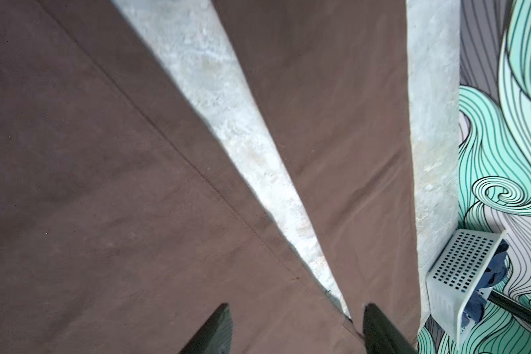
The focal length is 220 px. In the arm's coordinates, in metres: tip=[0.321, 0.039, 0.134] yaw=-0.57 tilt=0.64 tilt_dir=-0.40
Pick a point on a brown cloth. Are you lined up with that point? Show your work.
Brown cloth: pixel (318, 37)
Spot straight below the gripper: (206, 204)
Error right in the picture ≈ 0.119 m
Error up in the picture ≈ 0.128 m
Picture right, in the arm's axes = (cos(yaw), sin(yaw)) = (cos(-0.57), sin(-0.57)) = (0.842, -0.540)
Picture up, in the arm's axes = (-sin(yaw), cos(yaw)) = (0.540, 0.842)
Move = error right × picture right + error up × picture up = 0.119 × (0.842, -0.540) + 0.128 × (0.540, 0.842) = (0.169, 0.044) m
New position = tip + move = (0.321, 0.039) + (0.169, 0.044) = (0.490, 0.083) m
Distance to move = √(0.169² + 0.044²) = 0.175 m
Lined up (within 0.02 m)? 0.175 ≥ 0.02, so no
